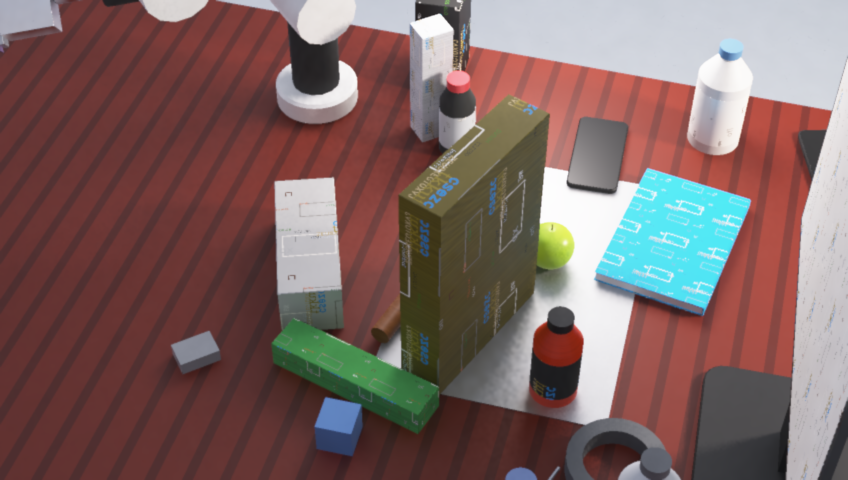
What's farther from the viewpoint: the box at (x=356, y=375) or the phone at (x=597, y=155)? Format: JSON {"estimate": "phone"}
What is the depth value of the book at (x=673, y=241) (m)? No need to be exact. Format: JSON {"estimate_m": 1.7}
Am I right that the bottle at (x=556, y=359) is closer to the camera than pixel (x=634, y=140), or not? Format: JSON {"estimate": true}
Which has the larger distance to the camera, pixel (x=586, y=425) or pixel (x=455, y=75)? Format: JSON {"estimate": "pixel (x=455, y=75)"}
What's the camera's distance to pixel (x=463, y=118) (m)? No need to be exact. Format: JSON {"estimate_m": 1.8}
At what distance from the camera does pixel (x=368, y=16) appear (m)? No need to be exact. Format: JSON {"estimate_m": 3.2}
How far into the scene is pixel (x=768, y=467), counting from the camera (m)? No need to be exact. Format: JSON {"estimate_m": 1.5}
